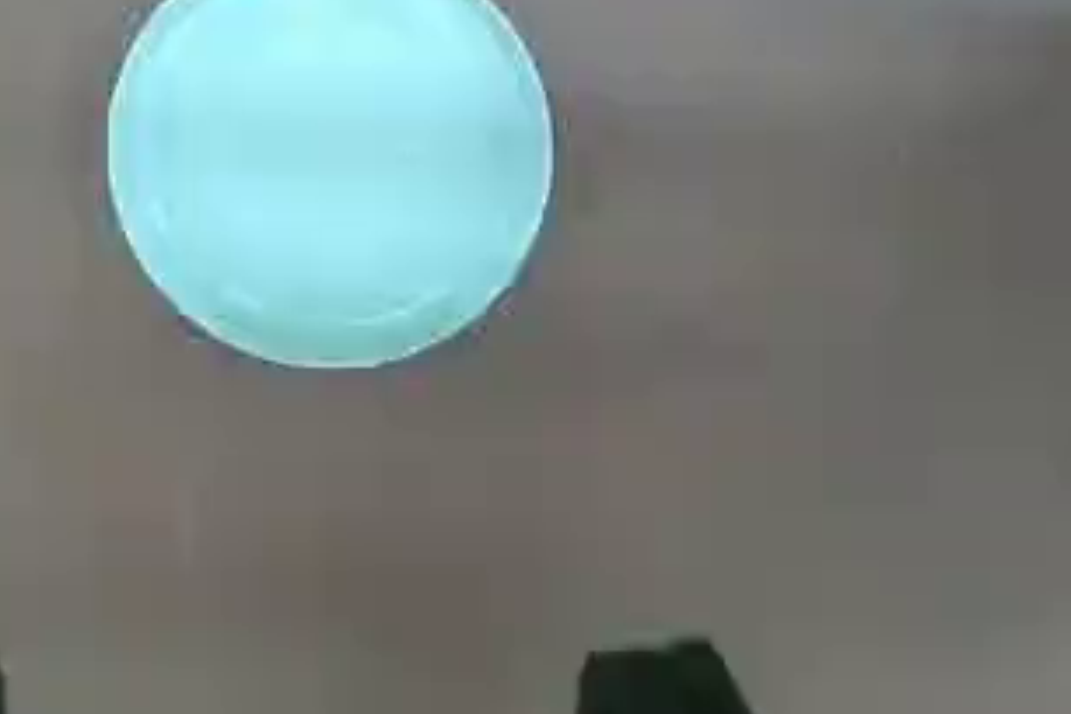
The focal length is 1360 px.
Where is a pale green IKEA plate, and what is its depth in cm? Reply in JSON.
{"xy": [330, 127], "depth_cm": 57.4}
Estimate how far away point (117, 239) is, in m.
0.589
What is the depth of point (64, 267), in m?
0.592
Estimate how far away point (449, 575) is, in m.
0.625
